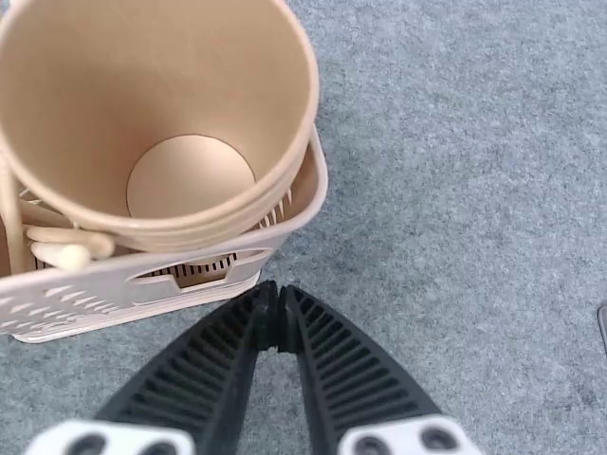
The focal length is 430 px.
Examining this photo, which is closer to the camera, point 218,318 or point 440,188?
point 218,318

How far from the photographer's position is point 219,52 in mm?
138

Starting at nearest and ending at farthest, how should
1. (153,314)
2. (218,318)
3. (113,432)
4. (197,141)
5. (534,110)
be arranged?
(113,432) → (218,318) → (197,141) → (153,314) → (534,110)

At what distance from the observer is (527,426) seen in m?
0.287

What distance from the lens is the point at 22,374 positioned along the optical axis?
9.43 inches

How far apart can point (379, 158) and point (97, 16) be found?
232mm

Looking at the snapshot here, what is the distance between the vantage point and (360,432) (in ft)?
0.254

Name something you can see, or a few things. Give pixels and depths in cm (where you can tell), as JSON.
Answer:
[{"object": "basket wall", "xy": [143, 275]}, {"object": "cups", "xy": [156, 114], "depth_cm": 16.4}]

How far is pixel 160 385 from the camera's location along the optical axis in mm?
89

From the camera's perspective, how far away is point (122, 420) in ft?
0.261

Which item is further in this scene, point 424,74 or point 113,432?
point 424,74

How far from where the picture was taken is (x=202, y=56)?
5.56 inches

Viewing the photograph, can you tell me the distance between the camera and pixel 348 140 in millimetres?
318

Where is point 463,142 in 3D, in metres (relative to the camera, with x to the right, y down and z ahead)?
(0.128, -0.065, 0.337)

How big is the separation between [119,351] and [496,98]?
0.336m

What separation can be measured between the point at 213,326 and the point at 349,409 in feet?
0.142

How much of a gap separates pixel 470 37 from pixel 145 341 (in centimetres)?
34.6

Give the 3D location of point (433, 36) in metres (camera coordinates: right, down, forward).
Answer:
(0.111, -0.157, 0.359)
